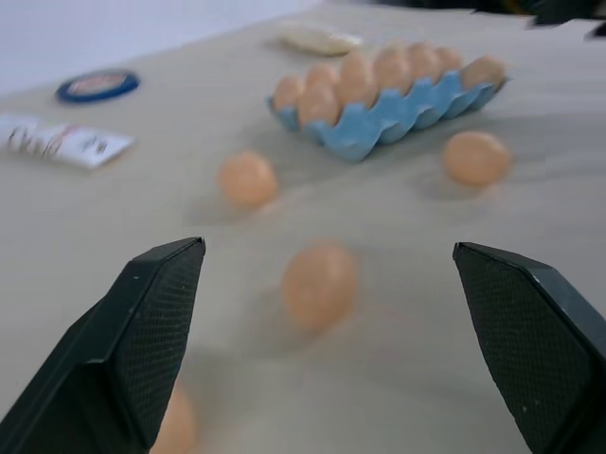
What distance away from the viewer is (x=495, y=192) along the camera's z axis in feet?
0.92

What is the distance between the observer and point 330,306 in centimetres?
18.0

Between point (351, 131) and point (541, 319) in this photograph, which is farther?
point (351, 131)

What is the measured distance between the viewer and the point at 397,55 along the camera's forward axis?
1.295 feet

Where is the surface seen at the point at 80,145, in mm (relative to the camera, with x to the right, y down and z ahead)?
(-218, -82, 368)

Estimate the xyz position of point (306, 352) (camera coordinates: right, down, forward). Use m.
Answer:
(0.003, 0.061, 0.183)

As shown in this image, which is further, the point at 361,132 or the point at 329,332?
the point at 361,132

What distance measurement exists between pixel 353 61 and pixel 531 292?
0.40 meters

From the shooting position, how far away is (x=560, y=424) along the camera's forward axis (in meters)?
0.06

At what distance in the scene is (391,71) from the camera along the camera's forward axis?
0.38 m

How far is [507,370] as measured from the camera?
77 mm

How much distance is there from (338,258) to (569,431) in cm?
13.2

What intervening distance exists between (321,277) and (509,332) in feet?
0.36

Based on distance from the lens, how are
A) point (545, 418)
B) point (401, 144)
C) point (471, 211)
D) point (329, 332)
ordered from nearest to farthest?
point (545, 418) < point (329, 332) < point (471, 211) < point (401, 144)

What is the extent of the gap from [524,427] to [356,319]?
0.13 m

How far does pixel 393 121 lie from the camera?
1.050 ft

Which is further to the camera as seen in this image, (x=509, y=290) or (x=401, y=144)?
(x=401, y=144)

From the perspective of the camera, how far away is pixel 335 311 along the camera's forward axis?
18.2 centimetres

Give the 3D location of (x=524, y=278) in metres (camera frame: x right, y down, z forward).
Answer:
(0.043, 0.010, 0.072)

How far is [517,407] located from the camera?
7.3 centimetres

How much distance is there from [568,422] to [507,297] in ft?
0.08

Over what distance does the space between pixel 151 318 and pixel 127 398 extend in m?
0.01

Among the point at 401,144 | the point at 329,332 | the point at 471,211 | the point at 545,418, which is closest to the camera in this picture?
the point at 545,418
